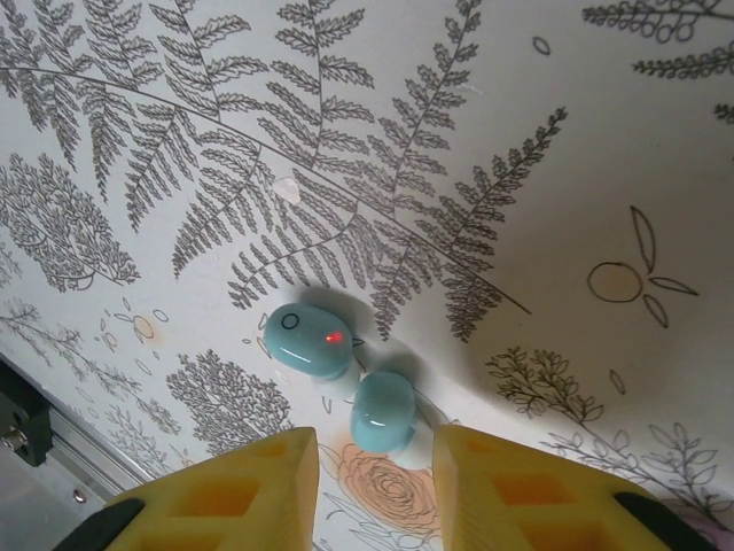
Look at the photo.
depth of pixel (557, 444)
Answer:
0.098 m
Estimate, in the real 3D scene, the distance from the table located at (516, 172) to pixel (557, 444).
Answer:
0.062 m
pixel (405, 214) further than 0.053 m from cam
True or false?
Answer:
true
